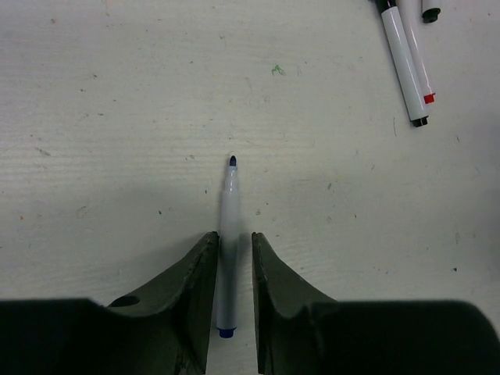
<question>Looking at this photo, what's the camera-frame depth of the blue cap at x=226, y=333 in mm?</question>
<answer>From the viewpoint of this photo, the blue cap at x=226, y=333 is 152 mm away.</answer>
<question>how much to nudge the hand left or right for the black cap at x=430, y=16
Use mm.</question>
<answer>Lining my fingers up with the black cap at x=430, y=16 takes a sideways move of 118 mm right.</answer>
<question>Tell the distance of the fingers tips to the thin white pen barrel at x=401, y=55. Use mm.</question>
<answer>The thin white pen barrel at x=401, y=55 sits 145 mm from the gripper's fingertips.</answer>
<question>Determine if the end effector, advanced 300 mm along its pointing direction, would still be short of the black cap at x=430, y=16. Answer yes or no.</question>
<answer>No.</answer>
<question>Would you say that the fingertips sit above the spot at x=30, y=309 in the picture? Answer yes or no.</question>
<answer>Yes.</answer>
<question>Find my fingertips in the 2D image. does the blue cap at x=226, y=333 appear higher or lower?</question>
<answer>The blue cap at x=226, y=333 is lower in the 2D image.</answer>
